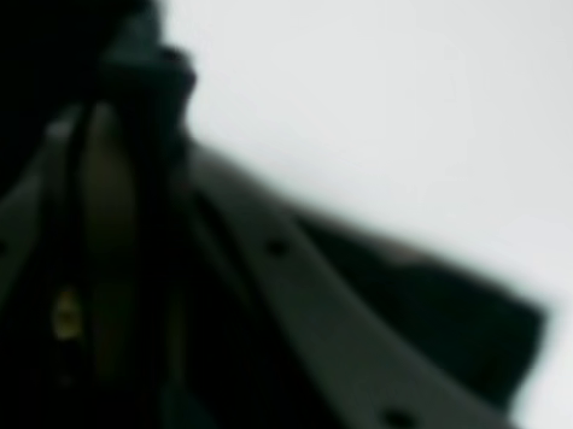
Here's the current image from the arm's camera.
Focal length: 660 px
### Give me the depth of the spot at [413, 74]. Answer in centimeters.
17.4

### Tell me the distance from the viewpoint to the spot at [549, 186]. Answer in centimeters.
17.4

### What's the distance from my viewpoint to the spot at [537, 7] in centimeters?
17.2

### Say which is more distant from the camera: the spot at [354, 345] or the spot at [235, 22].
spot at [235, 22]

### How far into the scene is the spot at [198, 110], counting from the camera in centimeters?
18.0

